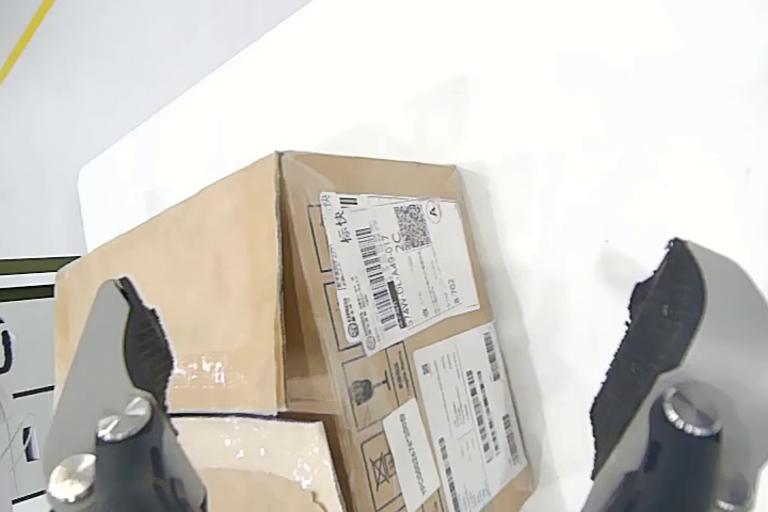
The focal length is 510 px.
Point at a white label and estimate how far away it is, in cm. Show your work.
Location: (464, 384)
Edge pixels: (452, 338), (491, 498)
Apparent size = sqrt((491 - 452)^2 + (498 - 338)^2) = 165 px
True size: about 9.7 cm
Distance = focal length * true size / apparent size = 510 * 9.7 / 165 = 30.0 cm
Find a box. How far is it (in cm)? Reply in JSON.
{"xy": [307, 286], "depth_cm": 23.2}
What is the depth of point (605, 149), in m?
0.30
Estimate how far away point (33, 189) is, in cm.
270.4
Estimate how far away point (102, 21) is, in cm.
212.0
